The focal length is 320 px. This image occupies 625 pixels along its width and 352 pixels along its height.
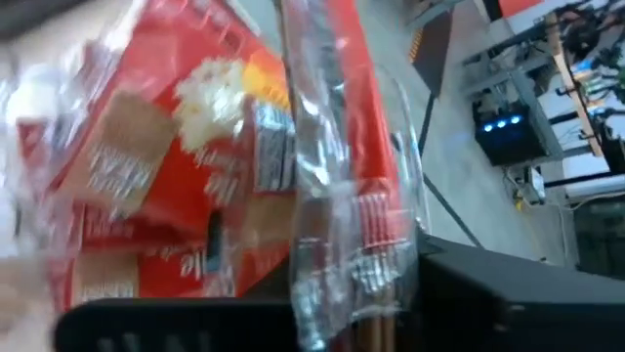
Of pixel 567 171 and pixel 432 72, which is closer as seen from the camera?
pixel 432 72

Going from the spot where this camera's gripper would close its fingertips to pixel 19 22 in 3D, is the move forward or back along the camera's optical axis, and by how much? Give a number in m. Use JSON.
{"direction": "forward", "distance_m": 0.073}

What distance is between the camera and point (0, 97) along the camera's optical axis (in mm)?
167

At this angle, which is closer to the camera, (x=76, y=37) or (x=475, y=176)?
(x=76, y=37)

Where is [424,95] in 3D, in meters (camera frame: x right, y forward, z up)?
(0.800, 2.320, 0.618)

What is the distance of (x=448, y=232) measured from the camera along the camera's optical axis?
2.046 m

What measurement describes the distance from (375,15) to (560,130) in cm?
175.5

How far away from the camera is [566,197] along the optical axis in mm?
3139

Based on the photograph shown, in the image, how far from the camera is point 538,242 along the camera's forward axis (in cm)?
311.2

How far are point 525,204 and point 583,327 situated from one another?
364.9 centimetres

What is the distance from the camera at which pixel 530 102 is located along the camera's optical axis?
2.501 meters

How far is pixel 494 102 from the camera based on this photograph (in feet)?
8.927

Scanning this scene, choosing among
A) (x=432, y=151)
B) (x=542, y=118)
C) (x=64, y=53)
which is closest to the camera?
(x=64, y=53)

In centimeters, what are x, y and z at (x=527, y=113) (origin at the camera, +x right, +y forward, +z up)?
(165.0, 243.6, 50.9)

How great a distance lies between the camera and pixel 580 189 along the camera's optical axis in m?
3.017

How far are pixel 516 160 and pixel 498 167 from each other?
0.279m

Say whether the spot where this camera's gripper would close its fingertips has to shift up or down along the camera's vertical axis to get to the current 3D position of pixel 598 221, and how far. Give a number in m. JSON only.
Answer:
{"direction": "down", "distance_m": 0.390}

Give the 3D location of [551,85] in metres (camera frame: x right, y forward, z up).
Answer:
(1.951, 2.590, 0.776)

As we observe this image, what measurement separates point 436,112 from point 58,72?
242.5 cm

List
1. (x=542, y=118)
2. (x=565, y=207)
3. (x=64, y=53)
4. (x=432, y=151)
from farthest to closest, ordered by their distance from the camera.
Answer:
(x=565, y=207) > (x=542, y=118) > (x=432, y=151) > (x=64, y=53)

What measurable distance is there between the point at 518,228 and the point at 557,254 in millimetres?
1002

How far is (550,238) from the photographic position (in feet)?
11.112

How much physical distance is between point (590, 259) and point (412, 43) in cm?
269.3

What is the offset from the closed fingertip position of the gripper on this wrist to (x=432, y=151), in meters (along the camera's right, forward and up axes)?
(0.780, 2.031, 0.211)

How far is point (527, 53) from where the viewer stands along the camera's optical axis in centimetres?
277.3

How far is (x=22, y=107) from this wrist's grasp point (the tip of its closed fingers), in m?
0.188

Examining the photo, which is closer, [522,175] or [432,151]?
[432,151]
